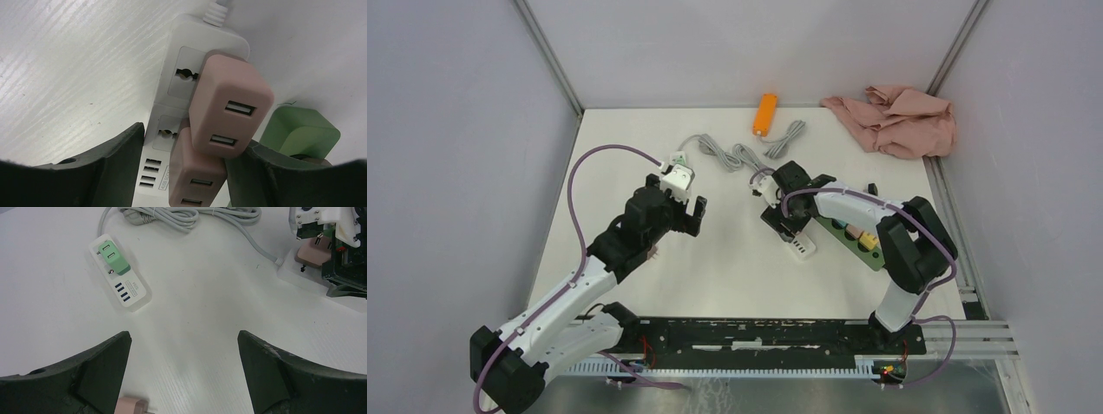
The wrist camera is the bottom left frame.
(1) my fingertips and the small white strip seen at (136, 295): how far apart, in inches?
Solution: 7.7
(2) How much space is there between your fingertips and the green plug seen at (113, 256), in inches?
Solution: 8.3
